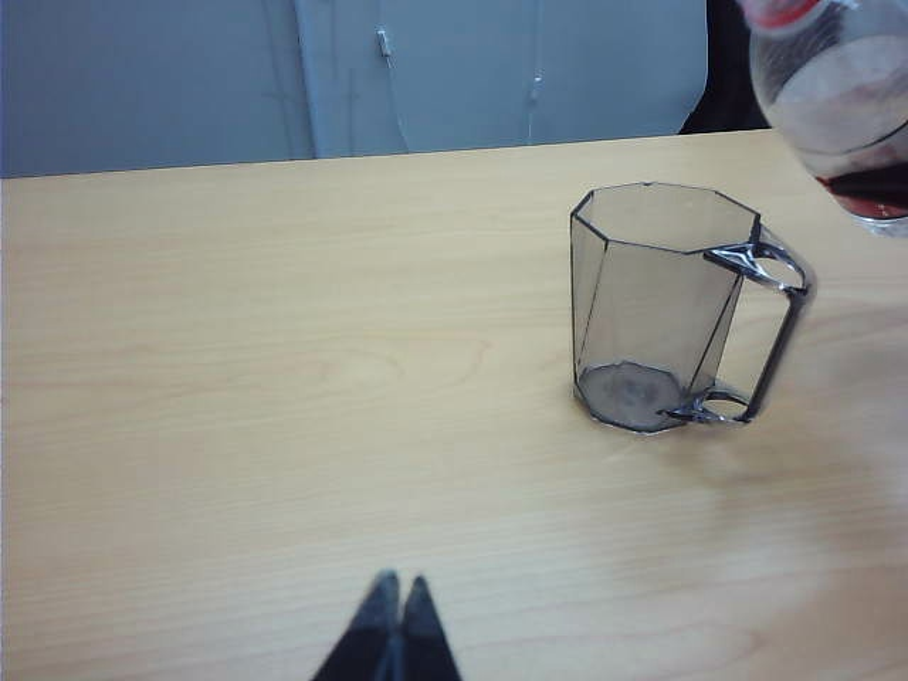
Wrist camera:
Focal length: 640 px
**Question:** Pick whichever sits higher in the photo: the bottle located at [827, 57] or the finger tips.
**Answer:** The bottle located at [827, 57] is higher in the photo.

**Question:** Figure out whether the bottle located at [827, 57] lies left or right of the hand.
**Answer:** For the bottle located at [827, 57], it's right.

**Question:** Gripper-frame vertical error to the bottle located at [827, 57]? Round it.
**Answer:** It's 5 centimeters up.

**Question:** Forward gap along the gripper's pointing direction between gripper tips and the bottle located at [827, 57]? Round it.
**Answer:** Looks like 22 centimeters.

